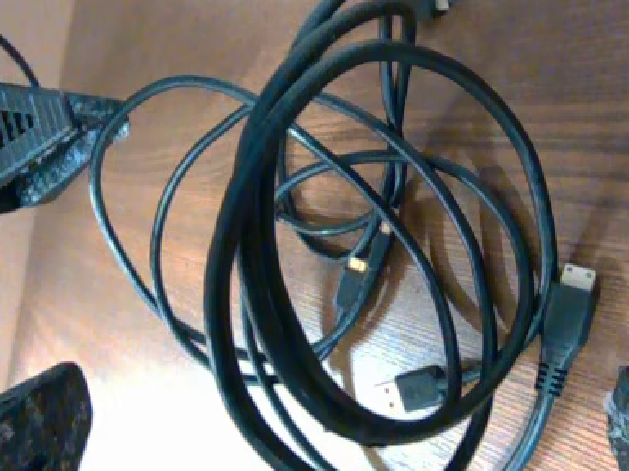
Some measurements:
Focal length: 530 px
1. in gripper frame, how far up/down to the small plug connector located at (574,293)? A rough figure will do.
3 cm down
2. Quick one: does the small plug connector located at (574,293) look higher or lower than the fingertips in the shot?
higher
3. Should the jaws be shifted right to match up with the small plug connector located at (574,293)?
yes
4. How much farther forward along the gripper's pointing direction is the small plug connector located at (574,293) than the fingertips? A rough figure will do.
~8 cm
